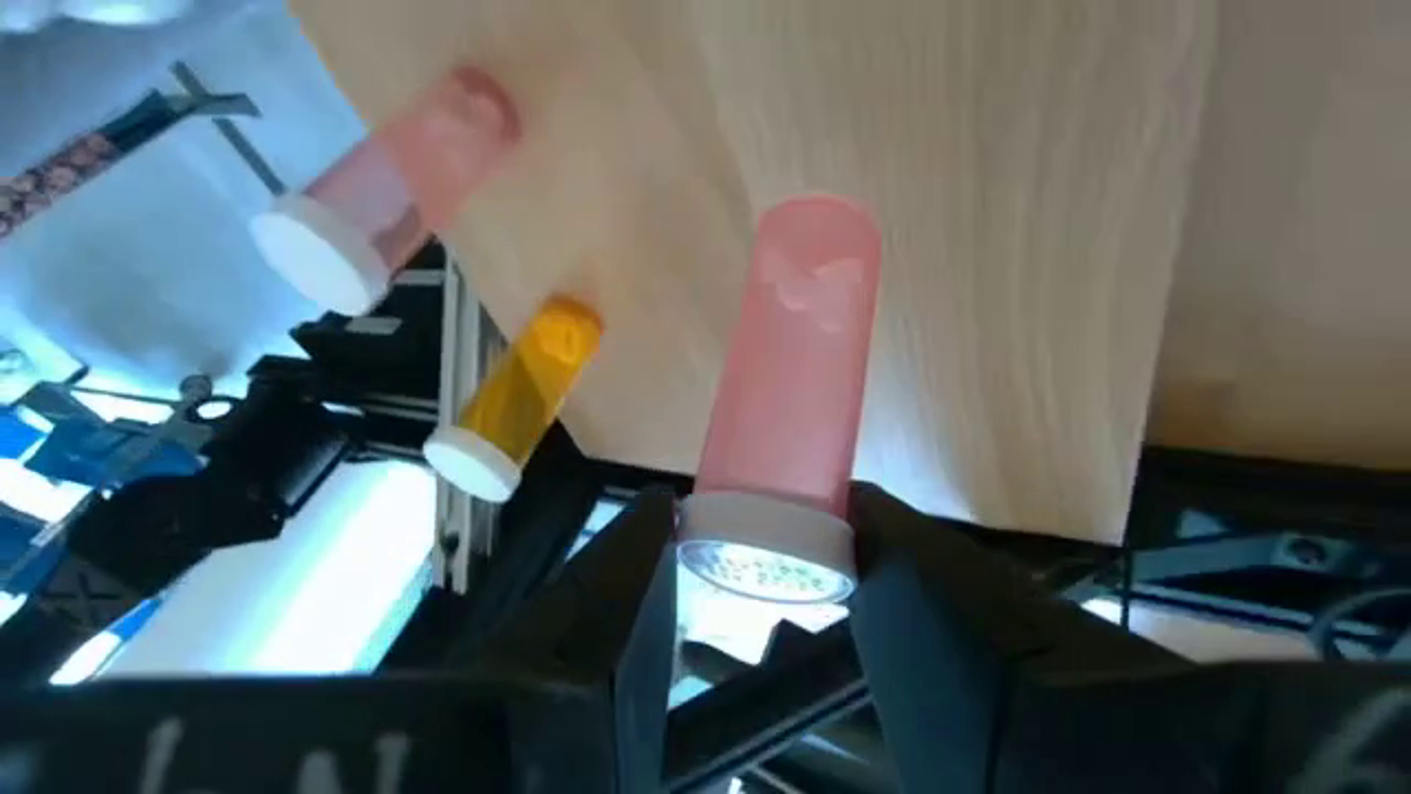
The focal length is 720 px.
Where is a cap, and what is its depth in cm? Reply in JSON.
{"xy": [325, 256], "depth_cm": 13.7}
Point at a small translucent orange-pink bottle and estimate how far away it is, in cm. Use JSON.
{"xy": [766, 532], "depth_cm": 9.3}
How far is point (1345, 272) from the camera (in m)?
0.159
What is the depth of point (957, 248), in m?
0.154
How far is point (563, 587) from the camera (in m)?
0.072
